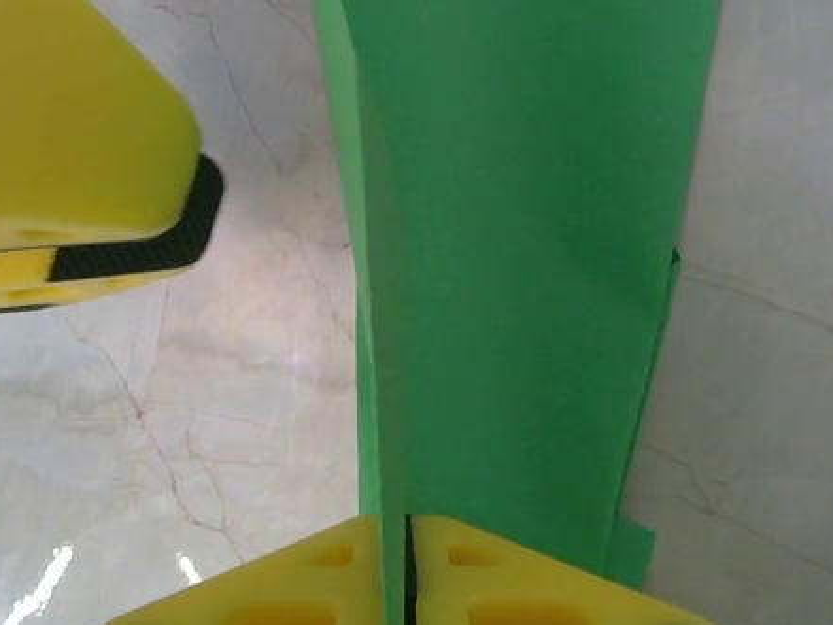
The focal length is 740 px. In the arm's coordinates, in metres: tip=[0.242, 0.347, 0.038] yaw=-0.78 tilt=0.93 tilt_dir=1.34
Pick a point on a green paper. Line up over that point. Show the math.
Green paper: pixel (516, 55)
Where the gripper would land: (508, 543)
Error right in the picture ≈ 0.009 m
Error up in the picture ≈ 0.081 m
Picture right, in the arm's axes = (cos(yaw), sin(yaw)) = (cos(-0.78), sin(-0.78)) = (0.711, -0.703)
Picture up, in the arm's axes = (-sin(yaw), cos(yaw)) = (0.703, 0.711)
Move = error right × picture right + error up × picture up = 0.009 × (0.711, -0.703) + 0.081 × (0.703, 0.711) = (0.063, 0.051) m
Goal = tip + move = (0.242, 0.347) + (0.063, 0.051) = (0.305, 0.398) m
Length of the move = √(0.063² + 0.051²) = 0.081 m
Already lined up (within 0.02 m)? 0.081 ≥ 0.02, so no
